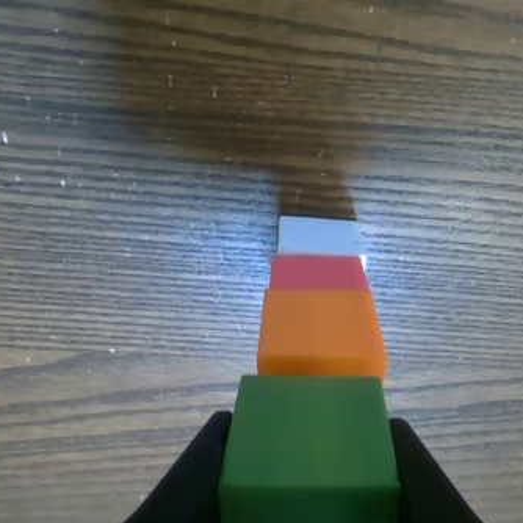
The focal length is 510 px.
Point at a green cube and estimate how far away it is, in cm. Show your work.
Location: (310, 478)
Edge pixels: (223, 469), (395, 469)
Size in pixels = 395 - 223 = 172 px
Actual size: about 2.6 cm
Depth = focal length * actual size / size in pixels = 510 * 2.6 / 172 = 7.7 cm
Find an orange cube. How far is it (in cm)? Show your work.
Location: (320, 329)
Edge pixels: (262, 331), (381, 334)
Size in pixels = sqrt((381 - 262)^2 + (334 - 331)^2) = 119 px
Actual size: about 2.6 cm
Depth = focal length * actual size / size in pixels = 510 * 2.6 / 119 = 11.1 cm
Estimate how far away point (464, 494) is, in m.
0.24
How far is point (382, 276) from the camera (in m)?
0.18
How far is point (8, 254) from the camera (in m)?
0.17
